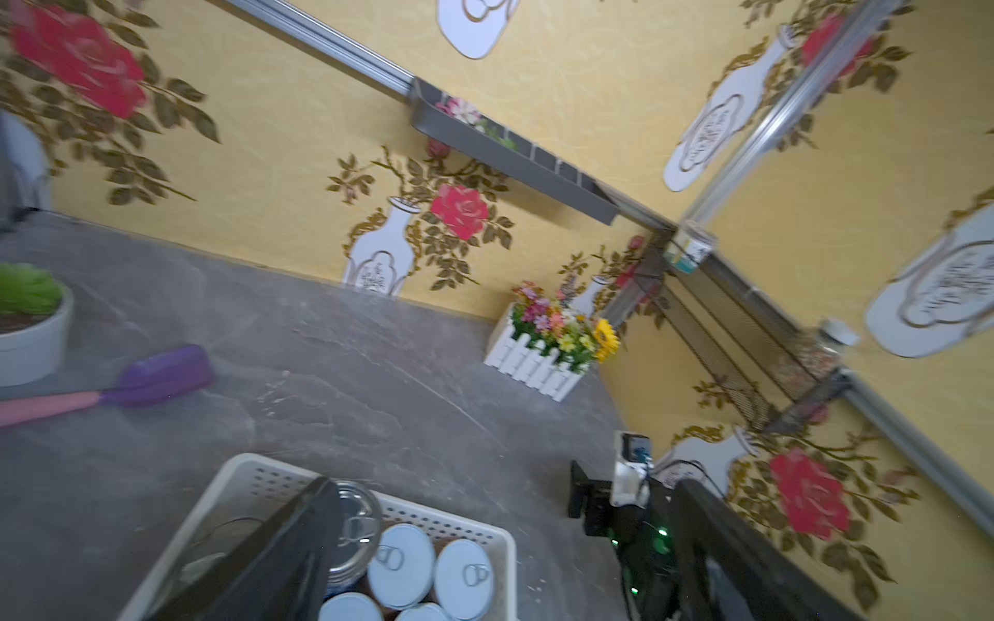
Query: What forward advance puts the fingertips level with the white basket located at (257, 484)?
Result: The white basket located at (257, 484): 191 mm.
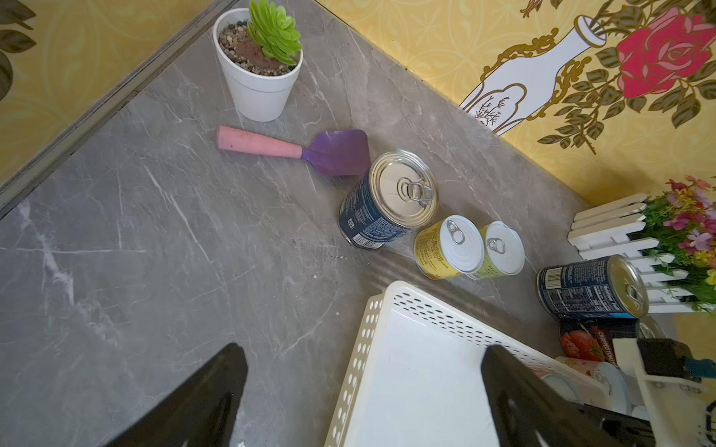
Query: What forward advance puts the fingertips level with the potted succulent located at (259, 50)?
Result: The potted succulent located at (259, 50): 263 mm.
